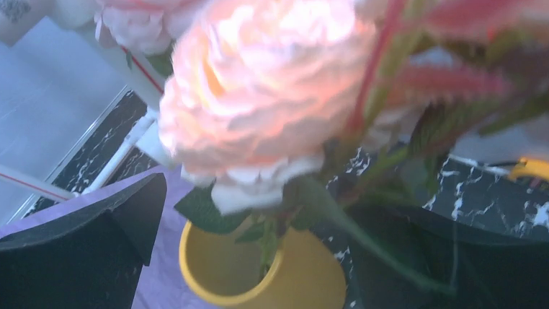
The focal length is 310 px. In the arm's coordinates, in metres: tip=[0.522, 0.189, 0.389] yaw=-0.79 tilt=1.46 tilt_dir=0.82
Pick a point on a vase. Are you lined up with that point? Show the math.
Vase: pixel (302, 284)
Going straight down, the gripper lands at: (290, 237)
Offset right in the image: about -0.002 m
Offset up in the image: about -0.026 m
Image right, in the arm's axes = (cos(yaw), sin(yaw)) = (cos(-0.79), sin(-0.79)) = (0.704, -0.710)
Image up, in the arm's axes = (-sin(yaw), cos(yaw)) = (0.710, 0.704)
Move = offset right * image right + offset up * image up = -0.002 * (0.704, -0.710) + (-0.026) * (0.710, 0.704) = (-0.020, -0.017) m
New position = tip + move = (0.522, 0.189) + (-0.020, -0.017) = (0.502, 0.172) m
Length of the move = sqrt((-0.020)^2 + (-0.017)^2) = 0.026 m
Lined up (within 0.02 m)? 0.026 >= 0.02, so no
